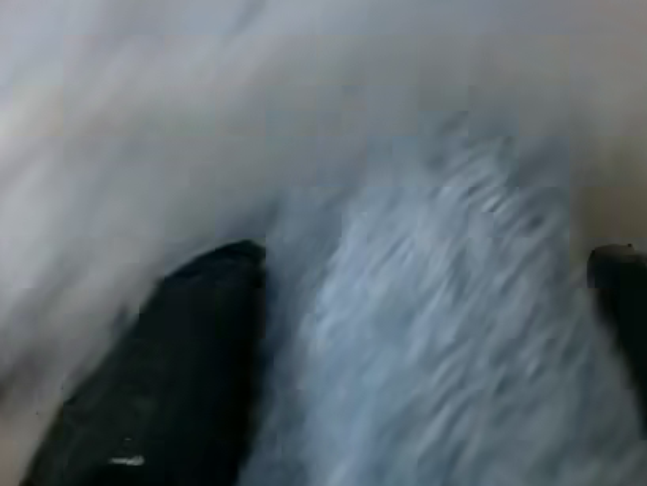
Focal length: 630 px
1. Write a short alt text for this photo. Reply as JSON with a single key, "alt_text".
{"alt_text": "Blurry close-up of pale blue-grey fluffy material with dark gripper fingers at the lower left and right edge."}
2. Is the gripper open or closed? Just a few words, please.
Open, with its fingers apart.
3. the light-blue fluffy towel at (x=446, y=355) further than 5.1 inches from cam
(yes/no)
No.
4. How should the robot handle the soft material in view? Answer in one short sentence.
Pinch a fold of it gently and lift slowly so it doesn't snag or slip.
